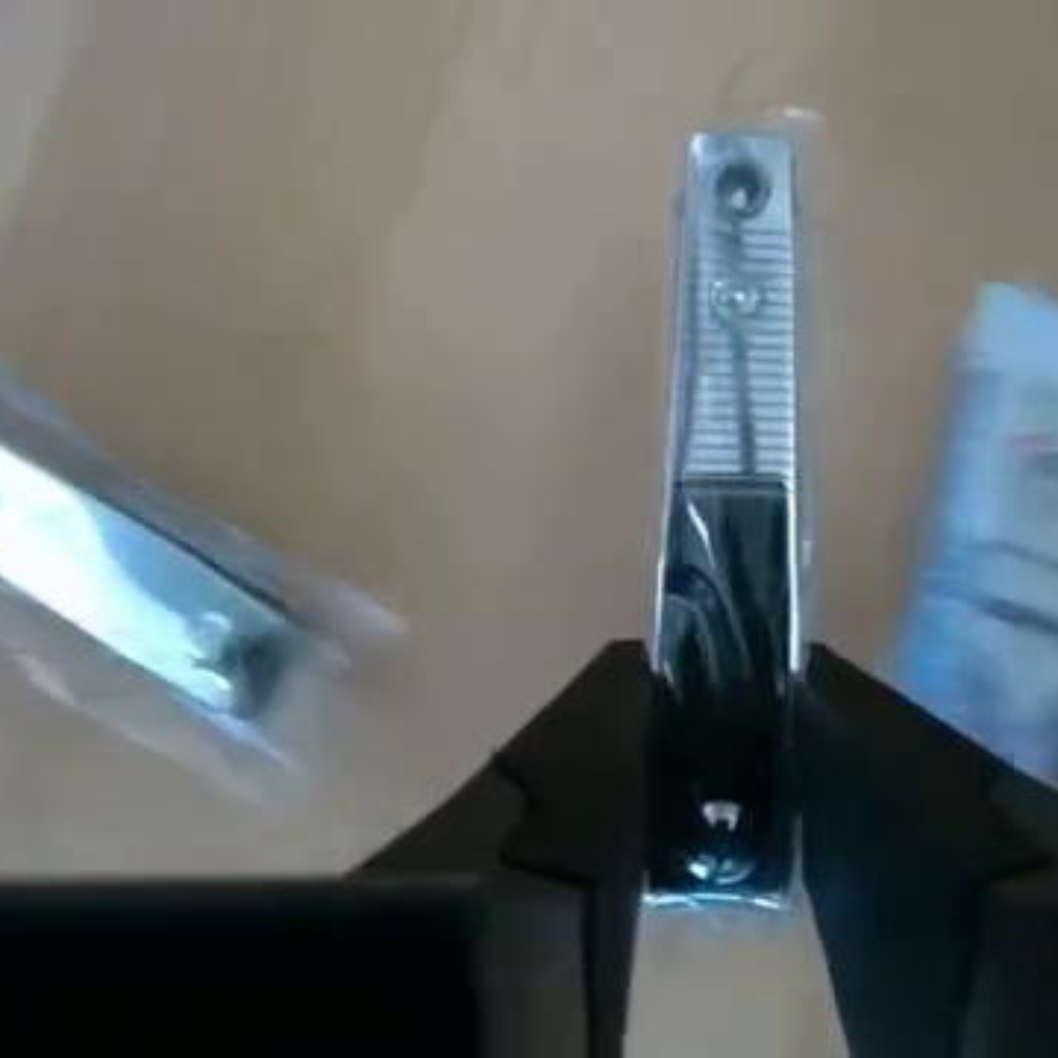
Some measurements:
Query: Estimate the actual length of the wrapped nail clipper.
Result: 8.3 centimeters
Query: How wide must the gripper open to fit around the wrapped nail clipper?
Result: 1.4 centimeters
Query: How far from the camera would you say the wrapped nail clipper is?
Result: 10.4 centimeters
